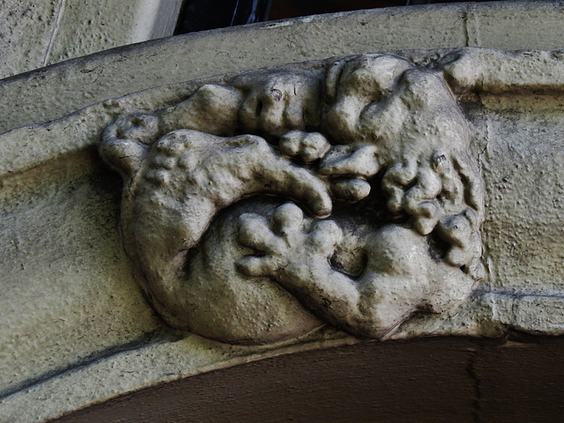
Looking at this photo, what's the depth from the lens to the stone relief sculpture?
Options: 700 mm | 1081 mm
1081 mm

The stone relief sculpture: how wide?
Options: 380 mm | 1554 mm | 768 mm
380 mm

